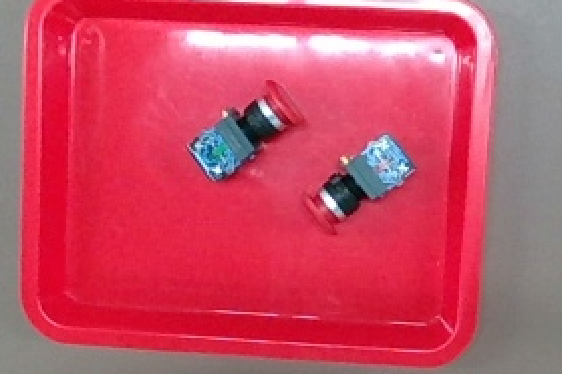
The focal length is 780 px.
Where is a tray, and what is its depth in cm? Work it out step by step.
Location: (144, 254)
Edge pixels: (25, 159), (486, 183)
Span in pixels = sqrt((486 - 25)^2 + (183 - 159)^2) = 462 px
True span: about 33.0 cm
Distance = focal length * true span / span in pixels = 780 * 33.0 / 462 = 55.7 cm
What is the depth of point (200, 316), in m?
0.590
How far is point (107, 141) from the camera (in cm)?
58.7
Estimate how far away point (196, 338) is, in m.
0.568
